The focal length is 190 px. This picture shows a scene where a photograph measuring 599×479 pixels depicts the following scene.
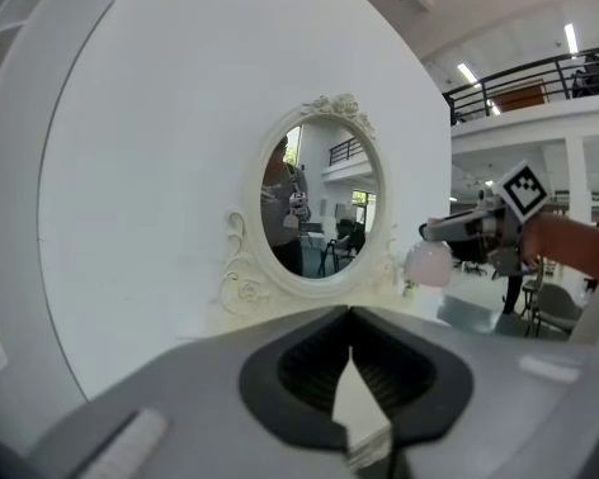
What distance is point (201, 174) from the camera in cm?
50.6

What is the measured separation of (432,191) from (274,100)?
2.947 feet

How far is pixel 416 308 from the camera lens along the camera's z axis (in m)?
0.87

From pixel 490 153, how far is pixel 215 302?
13.426 ft

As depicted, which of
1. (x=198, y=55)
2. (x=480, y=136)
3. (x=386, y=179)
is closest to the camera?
(x=198, y=55)

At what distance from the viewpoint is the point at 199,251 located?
54.1 centimetres

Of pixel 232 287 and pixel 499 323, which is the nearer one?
pixel 232 287

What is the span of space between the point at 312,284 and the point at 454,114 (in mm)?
4151

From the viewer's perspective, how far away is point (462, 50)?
1.93 metres

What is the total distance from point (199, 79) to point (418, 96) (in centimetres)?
105.0

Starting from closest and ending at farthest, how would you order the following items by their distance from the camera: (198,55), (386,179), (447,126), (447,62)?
1. (198,55)
2. (386,179)
3. (447,126)
4. (447,62)

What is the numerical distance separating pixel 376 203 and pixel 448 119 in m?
1.01

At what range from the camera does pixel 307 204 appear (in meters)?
0.63

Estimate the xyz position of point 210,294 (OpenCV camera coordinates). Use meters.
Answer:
(-0.266, 0.165, 0.563)

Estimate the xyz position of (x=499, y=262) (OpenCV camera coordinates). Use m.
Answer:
(0.283, 0.048, 0.185)

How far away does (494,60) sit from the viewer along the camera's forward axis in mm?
1657

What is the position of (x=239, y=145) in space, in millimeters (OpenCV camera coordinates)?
(-183, -264, 512)

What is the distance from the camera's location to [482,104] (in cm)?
177.5

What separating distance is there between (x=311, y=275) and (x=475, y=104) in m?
4.08

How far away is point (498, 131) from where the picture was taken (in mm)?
1584

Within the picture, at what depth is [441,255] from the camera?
0.792ft

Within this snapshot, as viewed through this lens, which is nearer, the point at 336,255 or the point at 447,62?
the point at 336,255

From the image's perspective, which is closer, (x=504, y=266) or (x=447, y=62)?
(x=504, y=266)
